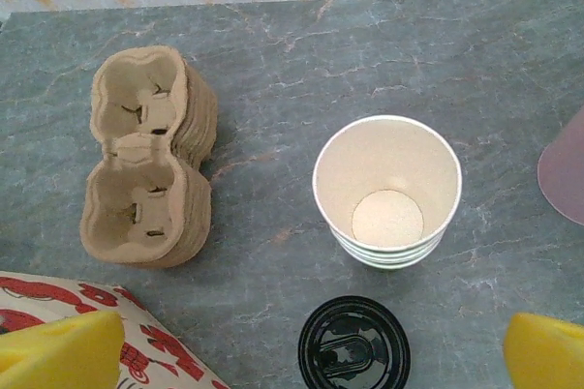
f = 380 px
Q: Which way would you flick the brown pulp cup carrier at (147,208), right or left from the camera's view, to shrink its gap to the black lid?
A: right
Q: If paper is unrolled rightward across the image from beyond both, which of the black lid or the brown pulp cup carrier vanishes under it second?
A: the black lid
Q: If one sentence says the topmost cup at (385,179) is not left of centre and another says the topmost cup is not right of centre, which sentence is correct, the first or the second?
A: the first
Q: Scanning upward from the bottom edge of the image, which of the topmost cup or the black lid do you hit first?
A: the black lid
Q: If you convert top-origin pixel y to y-up coordinates using y' = height - y, which has the smaller y', the black lid or the brown pulp cup carrier?
A: the black lid
